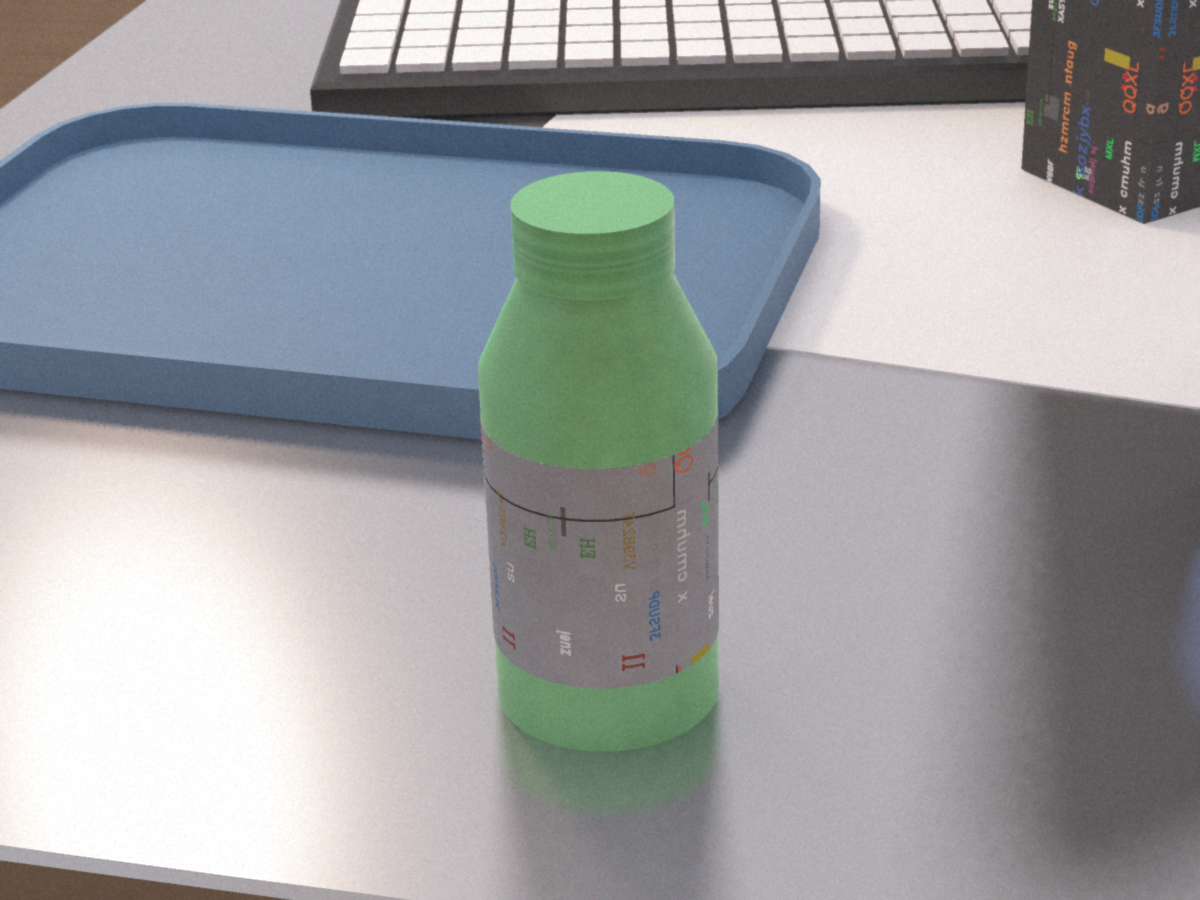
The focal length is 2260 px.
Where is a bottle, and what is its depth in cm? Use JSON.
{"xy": [601, 472], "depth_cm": 41.4}
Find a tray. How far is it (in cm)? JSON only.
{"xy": [342, 256], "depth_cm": 65.4}
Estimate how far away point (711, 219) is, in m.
0.67
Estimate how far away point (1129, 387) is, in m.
0.57
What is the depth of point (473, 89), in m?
0.76
